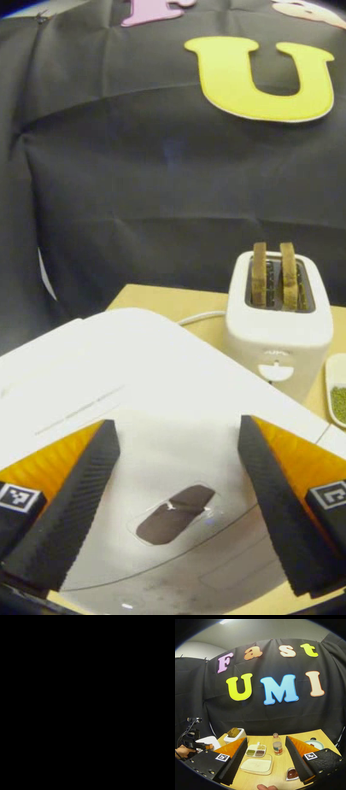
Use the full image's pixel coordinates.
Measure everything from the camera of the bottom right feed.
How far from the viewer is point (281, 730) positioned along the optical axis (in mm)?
742

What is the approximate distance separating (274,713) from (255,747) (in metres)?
0.411

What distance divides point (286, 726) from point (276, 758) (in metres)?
0.403

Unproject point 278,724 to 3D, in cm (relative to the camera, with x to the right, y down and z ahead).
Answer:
(17.9, 22.7, 74.1)

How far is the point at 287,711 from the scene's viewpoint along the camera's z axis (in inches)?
27.70

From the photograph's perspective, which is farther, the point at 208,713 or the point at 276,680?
the point at 208,713

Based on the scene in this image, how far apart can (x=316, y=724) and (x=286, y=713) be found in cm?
37.4

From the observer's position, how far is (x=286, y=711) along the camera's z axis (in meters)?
0.704

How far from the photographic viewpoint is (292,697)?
0.676 metres

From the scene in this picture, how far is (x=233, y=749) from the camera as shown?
90 millimetres

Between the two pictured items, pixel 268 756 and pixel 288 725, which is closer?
pixel 268 756

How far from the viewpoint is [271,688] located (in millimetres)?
711

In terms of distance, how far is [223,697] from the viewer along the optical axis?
2.737 feet

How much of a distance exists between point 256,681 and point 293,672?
1.254ft

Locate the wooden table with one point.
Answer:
(279, 766)

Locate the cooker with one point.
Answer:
[208,740]

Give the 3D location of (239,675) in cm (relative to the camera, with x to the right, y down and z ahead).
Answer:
(-23.3, -36.2, 76.5)

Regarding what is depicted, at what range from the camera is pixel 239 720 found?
2.729 ft

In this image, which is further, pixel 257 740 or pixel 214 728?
pixel 214 728
